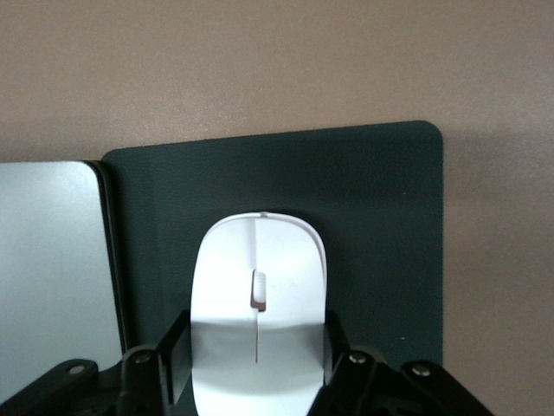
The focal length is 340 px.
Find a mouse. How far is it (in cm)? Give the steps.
Position in the image: (258, 296)
Endpoints: (190, 314), (324, 314)
Span in pixels = 324 - 190 = 134 px
Physical span ≈ 5.7 cm
Depth = focal length * physical span / span in pixels = 340 * 5.7 / 134 = 14.5 cm
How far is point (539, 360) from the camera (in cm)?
16.9
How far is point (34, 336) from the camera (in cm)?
16.7
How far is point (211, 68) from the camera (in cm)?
15.1
